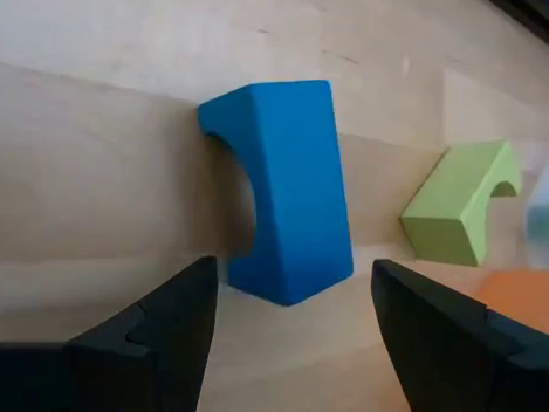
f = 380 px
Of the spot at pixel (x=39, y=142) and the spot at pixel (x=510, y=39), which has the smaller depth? the spot at pixel (x=39, y=142)
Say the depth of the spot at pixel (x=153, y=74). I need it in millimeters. 109 millimetres
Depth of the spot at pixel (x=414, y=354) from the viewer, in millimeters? 84 millimetres
